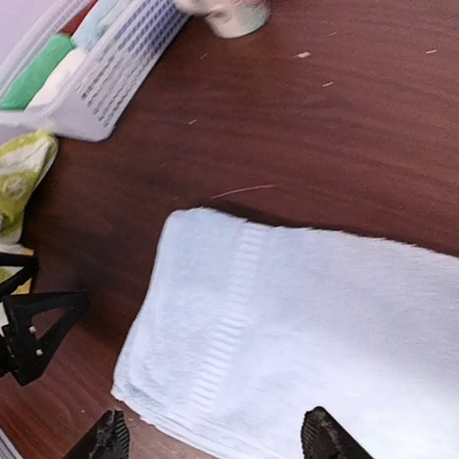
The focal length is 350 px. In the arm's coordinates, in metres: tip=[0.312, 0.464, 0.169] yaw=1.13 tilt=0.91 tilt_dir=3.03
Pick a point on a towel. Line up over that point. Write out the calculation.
Towel: at (265, 325)
Where the gripper would land: (299, 403)
Gap right in the image ≈ -0.021 m
Gap up in the image ≈ 0.059 m
Image right, in the arm's axes = (cos(yaw), sin(yaw)) = (cos(1.13), sin(1.13)) = (0.427, 0.904)
Image up, in the arm's axes = (-sin(yaw), cos(yaw)) = (-0.904, 0.427)
Move = gap right · image right + gap up · image up = -0.021 · (0.427, 0.904) + 0.059 · (-0.904, 0.427) = (-0.062, 0.006) m
Target = tip + move = (0.312, 0.464) + (-0.062, 0.006) = (0.250, 0.470) m
Distance to move = √((-0.062)² + 0.006²) = 0.062 m
Already lined up (within 0.02 m)? 0.062 ≥ 0.02, so no
